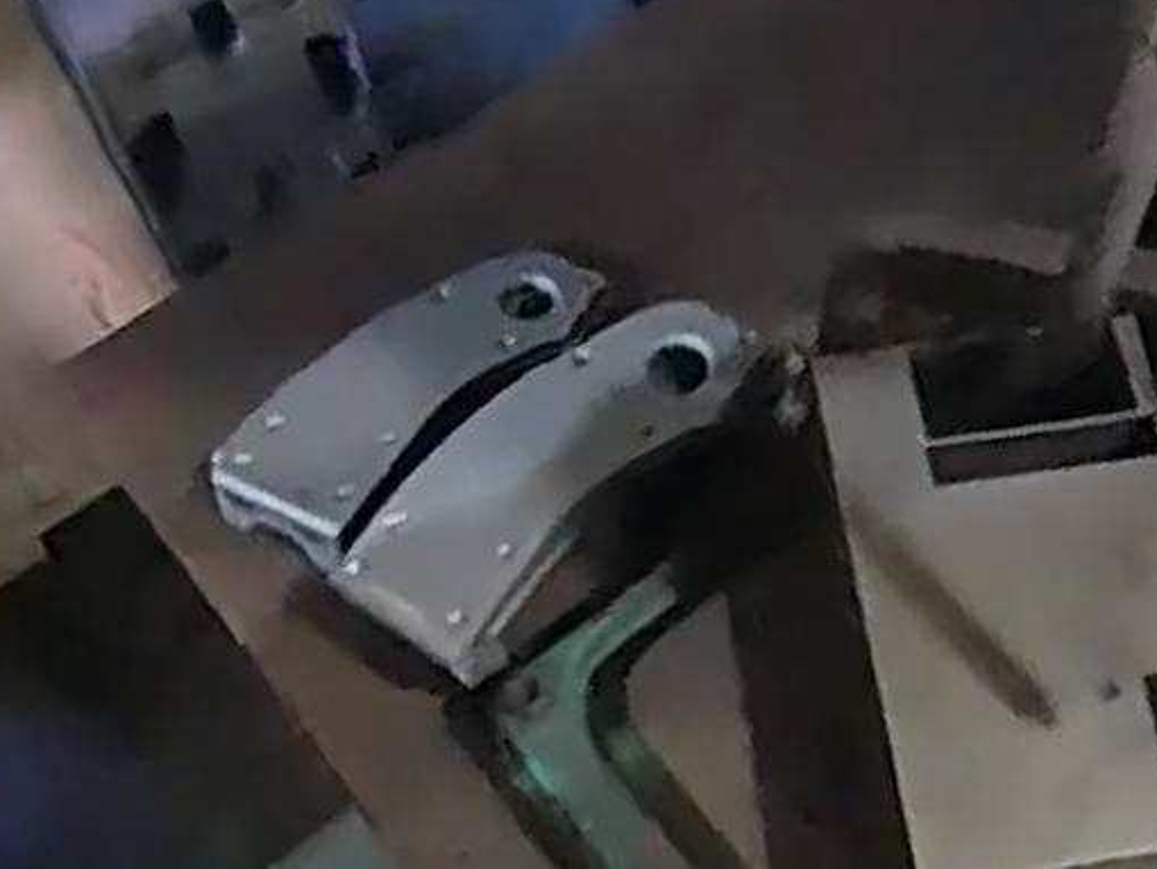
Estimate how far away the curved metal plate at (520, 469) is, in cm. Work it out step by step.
Edge pixels: (690, 302), (398, 634)
Real size ≈ 17.2 cm
Size in pixels = √((690 − 398)² + (634 − 302)²) = 442 px
Focal length ≈ 1650 px
Depth = focal length × real size / size in pixels = 1650 × 17.2 / 442 = 64.2 cm
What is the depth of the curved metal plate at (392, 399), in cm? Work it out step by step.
Edge pixels: (250, 531), (537, 251)
Real size ≈ 17.3 cm
Size in pixels = √((537 − 250)² + (531 − 251)²) = 401 px
Depth = focal length × real size / size in pixels = 1650 × 17.3 / 401 = 71.2 cm
